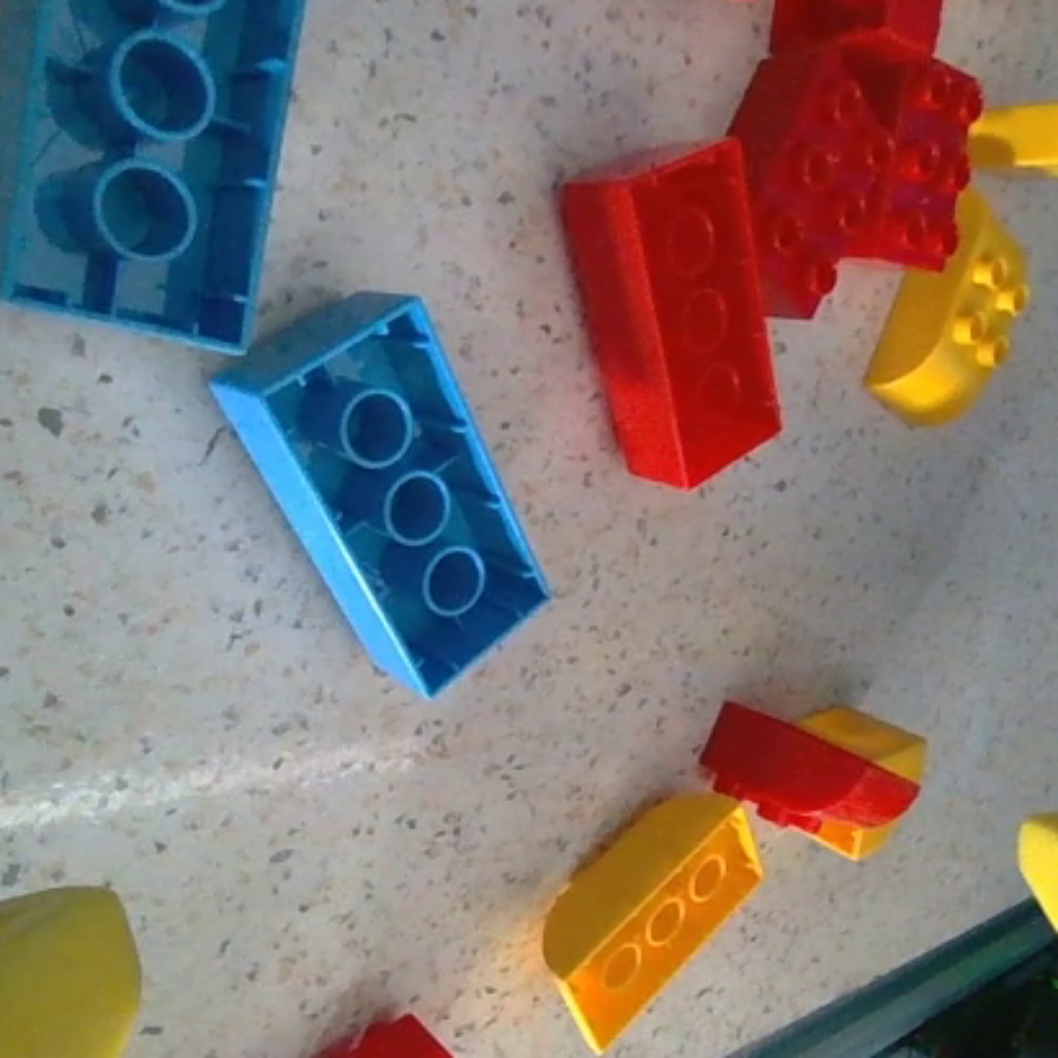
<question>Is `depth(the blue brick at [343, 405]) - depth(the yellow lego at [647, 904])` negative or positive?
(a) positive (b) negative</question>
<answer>b</answer>
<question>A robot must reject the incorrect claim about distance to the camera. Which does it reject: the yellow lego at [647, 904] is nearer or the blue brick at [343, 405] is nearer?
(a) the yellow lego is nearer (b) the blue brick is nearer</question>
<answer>a</answer>
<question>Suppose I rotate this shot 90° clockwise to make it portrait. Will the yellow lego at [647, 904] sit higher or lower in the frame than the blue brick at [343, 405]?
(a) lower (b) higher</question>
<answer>a</answer>
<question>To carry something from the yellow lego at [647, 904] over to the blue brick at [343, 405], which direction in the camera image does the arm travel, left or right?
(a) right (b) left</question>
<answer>b</answer>
